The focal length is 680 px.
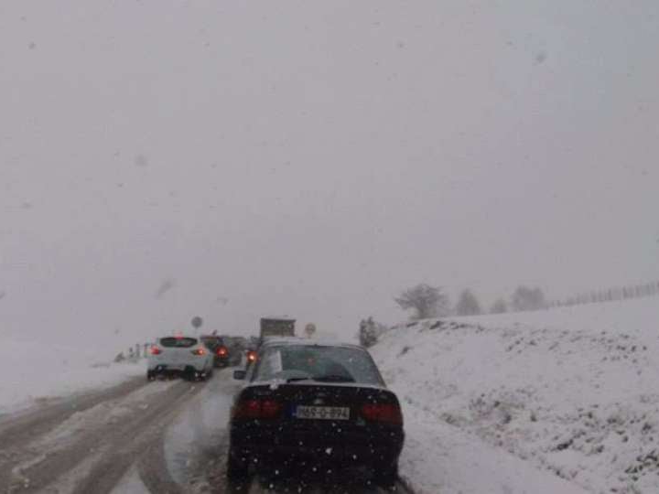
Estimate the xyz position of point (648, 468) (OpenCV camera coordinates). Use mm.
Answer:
(3415, 2383, 7442)

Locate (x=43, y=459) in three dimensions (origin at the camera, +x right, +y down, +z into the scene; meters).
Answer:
(-3.02, 2.25, 7.12)

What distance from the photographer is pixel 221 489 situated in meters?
6.20

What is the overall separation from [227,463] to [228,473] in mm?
194

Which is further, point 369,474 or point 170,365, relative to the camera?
point 170,365

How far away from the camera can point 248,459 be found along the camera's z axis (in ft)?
20.8

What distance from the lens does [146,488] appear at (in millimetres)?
6005

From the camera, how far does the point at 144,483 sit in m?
6.22

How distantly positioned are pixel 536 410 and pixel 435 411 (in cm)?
350

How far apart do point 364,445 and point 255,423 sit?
102 cm

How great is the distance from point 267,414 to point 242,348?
3136 cm

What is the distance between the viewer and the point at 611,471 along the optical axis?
7770 mm

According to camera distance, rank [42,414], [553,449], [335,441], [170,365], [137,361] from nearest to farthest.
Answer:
[335,441] < [553,449] < [42,414] < [170,365] < [137,361]

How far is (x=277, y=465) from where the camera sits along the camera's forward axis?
6467 mm

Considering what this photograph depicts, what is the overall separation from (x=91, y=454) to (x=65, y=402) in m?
5.89

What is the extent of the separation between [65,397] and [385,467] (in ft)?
31.7

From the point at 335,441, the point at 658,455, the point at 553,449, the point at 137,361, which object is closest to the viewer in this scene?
the point at 335,441

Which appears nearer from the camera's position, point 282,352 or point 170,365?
point 282,352

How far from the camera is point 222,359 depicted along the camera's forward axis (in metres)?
31.2

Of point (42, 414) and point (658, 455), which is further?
point (42, 414)

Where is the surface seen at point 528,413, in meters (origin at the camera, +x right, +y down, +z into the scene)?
(3.14, 2.63, 10.90)

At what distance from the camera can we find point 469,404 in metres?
13.3

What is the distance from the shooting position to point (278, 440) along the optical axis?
6.22 meters
